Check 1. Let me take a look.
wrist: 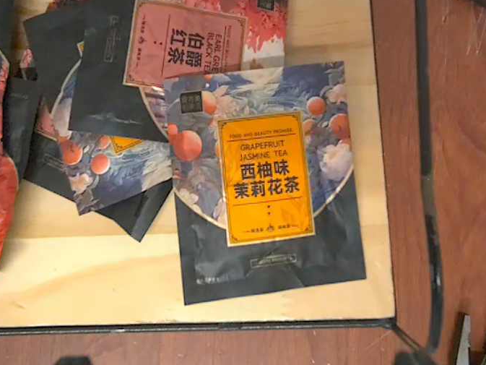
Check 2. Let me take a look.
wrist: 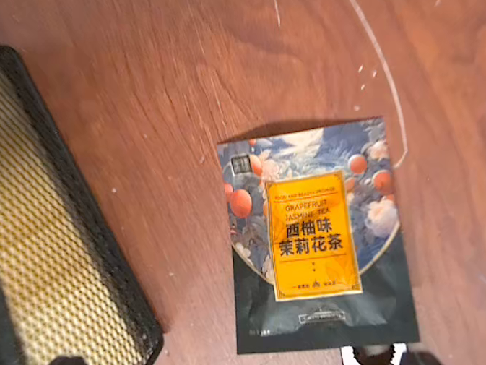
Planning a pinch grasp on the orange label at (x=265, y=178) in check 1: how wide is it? about 1.5 inches
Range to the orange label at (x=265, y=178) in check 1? about 8.4 inches
